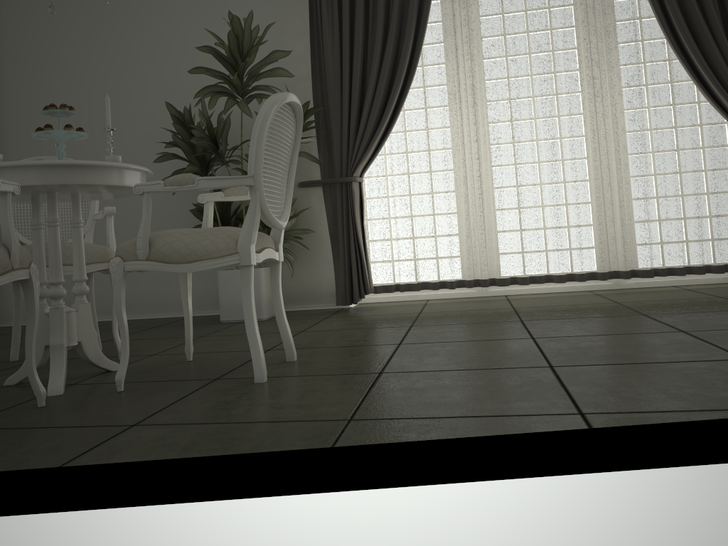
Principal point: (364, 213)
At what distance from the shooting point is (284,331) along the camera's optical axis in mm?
2580

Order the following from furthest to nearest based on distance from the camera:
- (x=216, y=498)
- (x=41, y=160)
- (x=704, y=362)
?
1. (x=41, y=160)
2. (x=704, y=362)
3. (x=216, y=498)

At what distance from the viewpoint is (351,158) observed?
4.49m

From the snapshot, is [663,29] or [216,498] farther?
[663,29]

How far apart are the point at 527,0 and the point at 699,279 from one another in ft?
7.82

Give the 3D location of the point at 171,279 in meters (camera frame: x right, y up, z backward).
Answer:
(-1.52, -0.52, -4.98)

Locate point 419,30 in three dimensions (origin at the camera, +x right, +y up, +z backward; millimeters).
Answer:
(400, 1313, -4494)

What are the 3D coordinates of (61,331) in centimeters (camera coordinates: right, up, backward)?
(-115, -45, -238)

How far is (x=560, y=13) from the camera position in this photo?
4475 mm

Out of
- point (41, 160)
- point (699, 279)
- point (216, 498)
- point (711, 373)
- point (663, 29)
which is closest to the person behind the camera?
point (216, 498)

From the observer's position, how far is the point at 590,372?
201cm

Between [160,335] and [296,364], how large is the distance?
5.33 feet

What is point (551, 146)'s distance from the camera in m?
4.43

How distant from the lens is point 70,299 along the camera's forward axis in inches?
201

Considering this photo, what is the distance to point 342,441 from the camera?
4.84ft

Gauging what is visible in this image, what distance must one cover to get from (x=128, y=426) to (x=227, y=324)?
2.42 metres

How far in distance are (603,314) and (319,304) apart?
7.10ft

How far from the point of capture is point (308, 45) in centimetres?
487

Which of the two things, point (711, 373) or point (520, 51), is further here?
point (520, 51)

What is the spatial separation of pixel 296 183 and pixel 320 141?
0.41 m

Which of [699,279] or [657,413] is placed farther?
[699,279]

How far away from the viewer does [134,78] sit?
510 centimetres

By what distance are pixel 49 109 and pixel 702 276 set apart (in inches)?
171
